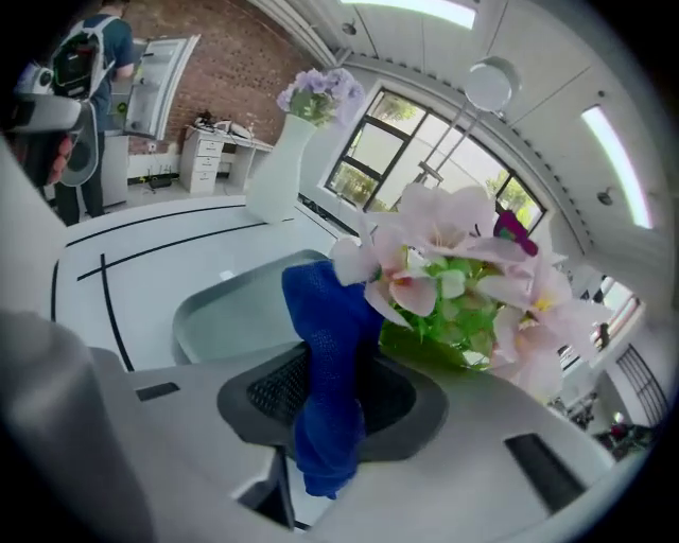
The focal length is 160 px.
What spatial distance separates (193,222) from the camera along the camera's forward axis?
0.688 ft

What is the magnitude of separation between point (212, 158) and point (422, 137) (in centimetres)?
307.5

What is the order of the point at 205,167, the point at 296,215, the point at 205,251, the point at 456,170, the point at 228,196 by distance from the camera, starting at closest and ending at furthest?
the point at 205,251, the point at 228,196, the point at 296,215, the point at 205,167, the point at 456,170

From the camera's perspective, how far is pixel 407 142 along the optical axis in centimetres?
213.2

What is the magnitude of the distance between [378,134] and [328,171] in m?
1.119

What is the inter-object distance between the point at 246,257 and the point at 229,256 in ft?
0.081

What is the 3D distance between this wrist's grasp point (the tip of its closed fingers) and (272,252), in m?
0.195

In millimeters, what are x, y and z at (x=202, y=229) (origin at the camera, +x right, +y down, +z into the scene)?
(-216, -58, 209)

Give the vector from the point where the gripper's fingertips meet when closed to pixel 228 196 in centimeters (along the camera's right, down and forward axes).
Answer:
(-24.4, -21.3, 20.7)

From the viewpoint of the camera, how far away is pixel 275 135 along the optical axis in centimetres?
239.7

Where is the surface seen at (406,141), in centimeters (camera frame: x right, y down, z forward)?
(115.6, -205.1, 213.1)

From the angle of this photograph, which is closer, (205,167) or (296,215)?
(296,215)

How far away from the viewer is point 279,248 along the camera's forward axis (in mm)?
273

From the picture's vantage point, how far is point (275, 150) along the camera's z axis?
233 millimetres

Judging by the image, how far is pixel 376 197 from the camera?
8.883 feet

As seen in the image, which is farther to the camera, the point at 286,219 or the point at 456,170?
the point at 456,170

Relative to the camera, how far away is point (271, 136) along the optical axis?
2.349 metres

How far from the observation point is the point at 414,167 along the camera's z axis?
2.268m

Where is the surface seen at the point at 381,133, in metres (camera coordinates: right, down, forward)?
(0.771, -2.300, 2.256)

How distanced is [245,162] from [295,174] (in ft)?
8.419

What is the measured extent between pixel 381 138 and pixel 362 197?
44.30 inches

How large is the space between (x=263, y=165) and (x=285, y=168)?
0.047 meters

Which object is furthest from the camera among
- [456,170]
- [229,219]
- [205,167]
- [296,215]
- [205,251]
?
[456,170]

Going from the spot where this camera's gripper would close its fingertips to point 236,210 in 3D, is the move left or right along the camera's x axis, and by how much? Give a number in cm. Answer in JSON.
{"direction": "left", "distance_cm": 20.2}

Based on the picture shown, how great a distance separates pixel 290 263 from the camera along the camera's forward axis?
26.0 centimetres

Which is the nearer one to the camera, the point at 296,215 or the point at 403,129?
the point at 296,215
